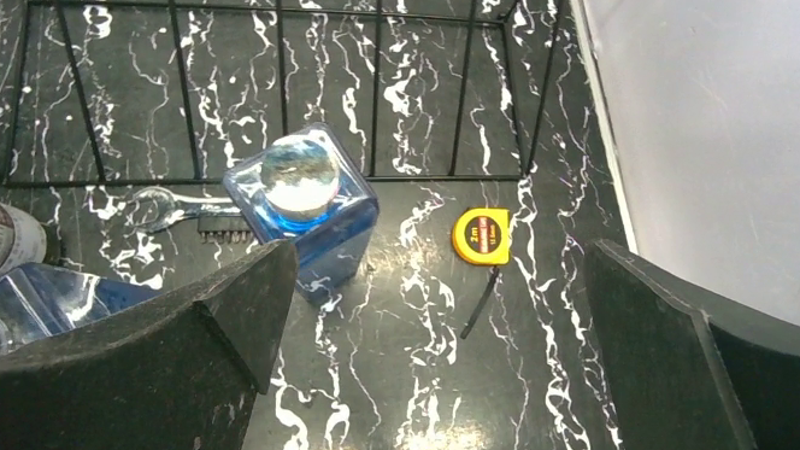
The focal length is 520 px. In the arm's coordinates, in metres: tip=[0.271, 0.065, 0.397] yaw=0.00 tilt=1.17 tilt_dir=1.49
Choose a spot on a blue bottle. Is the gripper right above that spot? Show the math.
Blue bottle: pixel (304, 197)
Spot straight below the gripper: (371, 314)
Gap right in the image ~ -0.045 m
Gap up in the image ~ 0.033 m
Image right, in the arm's axes = (cos(yaw), sin(yaw)) = (cos(0.00), sin(0.00)) = (1.000, 0.000)
Image up, in the arm's axes = (-sin(yaw), cos(yaw)) = (0.000, 1.000)
Move = gap right * image right + gap up * image up = -0.045 * (1.000, 0.000) + 0.033 * (0.000, 1.000) = (-0.045, 0.033) m
Target = tip + move = (0.271, 0.065) + (-0.045, 0.033) = (0.226, 0.098) m
Length of the move = sqrt((-0.045)**2 + 0.033**2) = 0.056 m
Lined up (within 0.02 m)? 0.056 >= 0.02, so no
